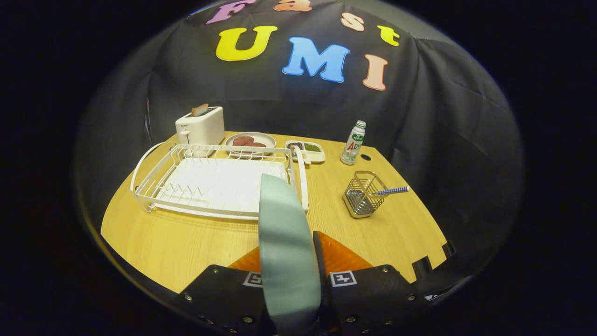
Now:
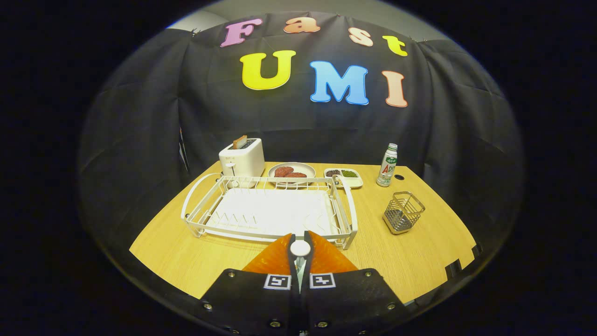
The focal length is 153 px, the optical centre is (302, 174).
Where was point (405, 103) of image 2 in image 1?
[383, 87]
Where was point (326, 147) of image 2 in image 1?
[291, 121]
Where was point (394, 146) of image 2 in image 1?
[363, 124]
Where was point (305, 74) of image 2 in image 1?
[281, 48]
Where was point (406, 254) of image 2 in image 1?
[367, 239]
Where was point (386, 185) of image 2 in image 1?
[350, 164]
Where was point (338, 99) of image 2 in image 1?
[312, 73]
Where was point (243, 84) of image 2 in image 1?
[215, 55]
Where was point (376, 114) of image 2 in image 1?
[349, 93]
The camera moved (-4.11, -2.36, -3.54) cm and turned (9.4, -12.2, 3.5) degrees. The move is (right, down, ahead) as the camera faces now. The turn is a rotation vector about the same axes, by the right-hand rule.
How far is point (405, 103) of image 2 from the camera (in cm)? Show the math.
Same point in image 1: (383, 87)
Lens distortion: too large to triangulate
Depth by eye: about 73.6 cm
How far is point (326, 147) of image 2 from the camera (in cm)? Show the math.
Same point in image 1: (291, 121)
Lens distortion: too large to triangulate
Depth by eye: about 89.3 cm
